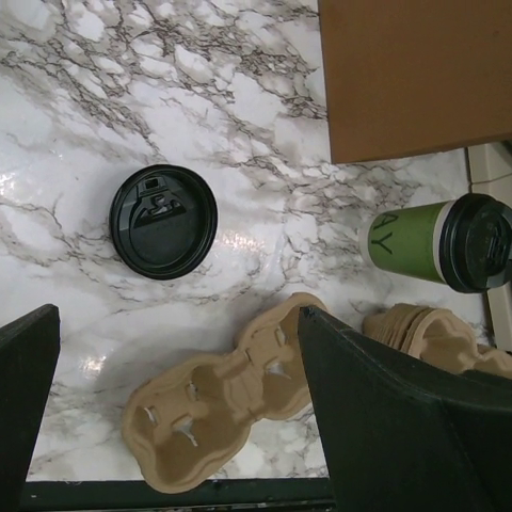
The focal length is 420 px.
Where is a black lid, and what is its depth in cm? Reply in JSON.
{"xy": [164, 210], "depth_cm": 33.7}
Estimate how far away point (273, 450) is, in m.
0.430
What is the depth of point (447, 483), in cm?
6.5
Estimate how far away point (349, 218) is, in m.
0.454
